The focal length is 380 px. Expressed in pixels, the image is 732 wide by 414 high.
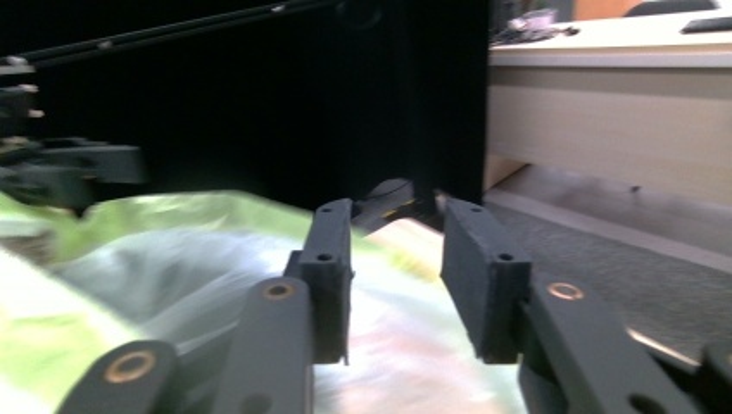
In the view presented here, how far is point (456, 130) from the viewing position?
59.64 inches

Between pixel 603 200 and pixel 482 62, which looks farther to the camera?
pixel 603 200

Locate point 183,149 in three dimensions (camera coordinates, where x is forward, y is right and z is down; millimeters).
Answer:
(1218, -591, -186)

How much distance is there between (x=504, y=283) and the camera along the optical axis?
3.00 inches

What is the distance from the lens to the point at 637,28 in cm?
140.8

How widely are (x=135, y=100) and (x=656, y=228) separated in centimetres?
193.9

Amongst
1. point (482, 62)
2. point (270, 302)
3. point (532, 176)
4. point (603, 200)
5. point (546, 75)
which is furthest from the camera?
point (532, 176)

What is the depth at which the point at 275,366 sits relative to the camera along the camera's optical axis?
2.08 inches

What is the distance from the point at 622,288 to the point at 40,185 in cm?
153.9

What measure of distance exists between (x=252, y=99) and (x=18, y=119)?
3.617 feet

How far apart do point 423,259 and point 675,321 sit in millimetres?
1043

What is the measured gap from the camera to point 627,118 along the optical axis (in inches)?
51.36

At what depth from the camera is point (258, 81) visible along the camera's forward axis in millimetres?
1309

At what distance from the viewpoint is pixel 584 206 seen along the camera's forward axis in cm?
173.7

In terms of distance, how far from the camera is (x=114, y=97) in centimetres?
105.0

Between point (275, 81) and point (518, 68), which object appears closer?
point (275, 81)

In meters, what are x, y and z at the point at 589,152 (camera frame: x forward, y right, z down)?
(1.474, 0.886, -0.212)
